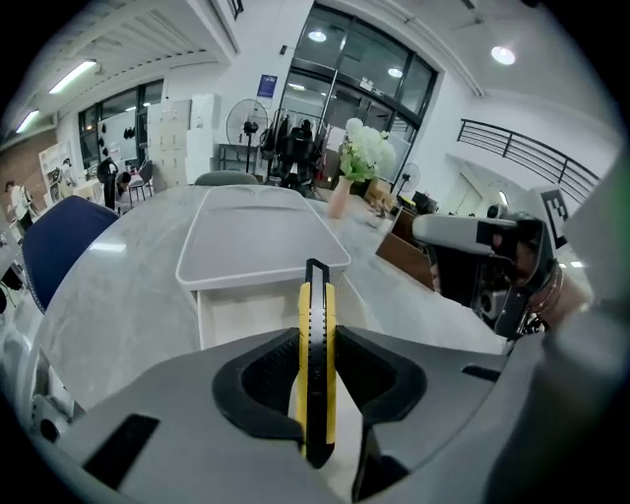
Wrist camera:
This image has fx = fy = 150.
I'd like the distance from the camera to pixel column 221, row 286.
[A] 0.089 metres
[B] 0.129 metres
[B]

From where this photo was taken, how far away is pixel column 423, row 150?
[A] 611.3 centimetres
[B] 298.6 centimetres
[B]

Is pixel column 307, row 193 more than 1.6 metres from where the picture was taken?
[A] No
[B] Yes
[B]

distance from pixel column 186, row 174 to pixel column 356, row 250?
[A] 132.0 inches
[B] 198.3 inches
[A]

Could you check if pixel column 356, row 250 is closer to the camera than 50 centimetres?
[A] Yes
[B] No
[A]

